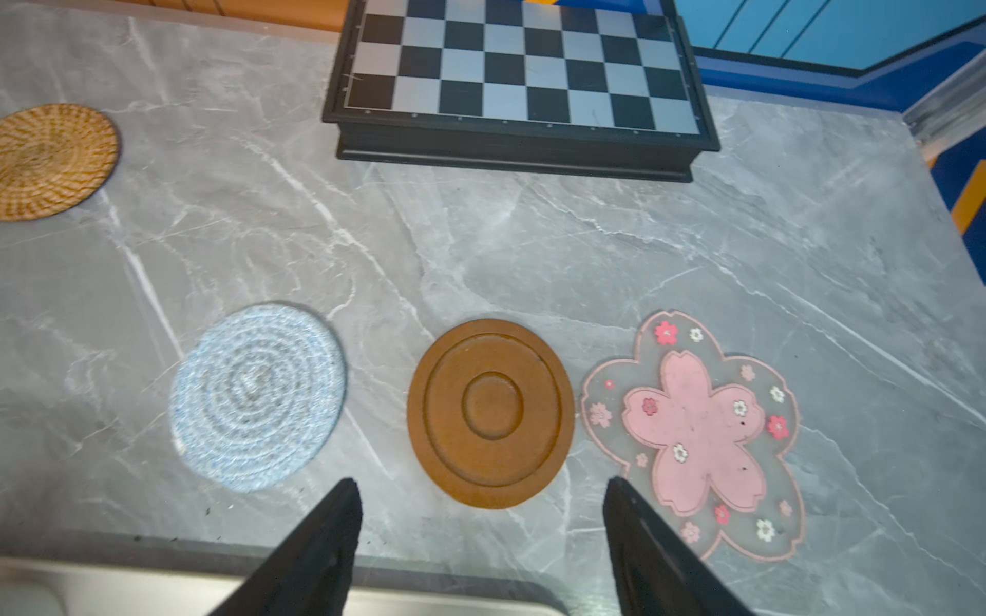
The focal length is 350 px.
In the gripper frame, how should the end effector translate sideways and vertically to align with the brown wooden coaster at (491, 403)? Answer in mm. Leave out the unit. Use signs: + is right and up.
+9, -74

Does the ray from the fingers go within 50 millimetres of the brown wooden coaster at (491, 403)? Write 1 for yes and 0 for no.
0

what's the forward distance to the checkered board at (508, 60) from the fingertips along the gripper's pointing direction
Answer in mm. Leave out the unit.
291

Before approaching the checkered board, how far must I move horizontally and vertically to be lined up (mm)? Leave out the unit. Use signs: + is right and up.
+28, +125

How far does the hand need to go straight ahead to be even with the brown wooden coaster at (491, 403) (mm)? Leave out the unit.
115

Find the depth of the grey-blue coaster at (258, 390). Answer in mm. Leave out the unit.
221

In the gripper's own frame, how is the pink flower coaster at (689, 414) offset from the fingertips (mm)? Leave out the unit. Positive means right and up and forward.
+148, -88, +118

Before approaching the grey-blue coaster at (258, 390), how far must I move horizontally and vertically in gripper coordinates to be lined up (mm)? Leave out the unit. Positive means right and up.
-139, -61

